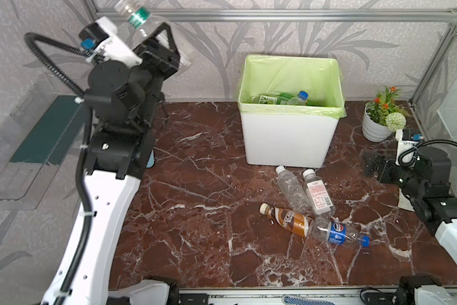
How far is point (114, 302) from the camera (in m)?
0.398
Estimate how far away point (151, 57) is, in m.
0.497
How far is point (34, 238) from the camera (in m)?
0.736
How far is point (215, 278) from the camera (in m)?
0.801
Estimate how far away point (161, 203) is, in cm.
94.5
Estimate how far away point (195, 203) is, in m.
0.945
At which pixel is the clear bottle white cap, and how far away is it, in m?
(295, 195), 0.959 m
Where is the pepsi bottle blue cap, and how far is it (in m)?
(330, 232), 0.829 m
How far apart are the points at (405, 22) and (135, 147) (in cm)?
98.5
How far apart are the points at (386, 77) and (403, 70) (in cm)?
6.9
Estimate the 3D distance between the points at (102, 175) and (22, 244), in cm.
48.9
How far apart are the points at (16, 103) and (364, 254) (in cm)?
97.7
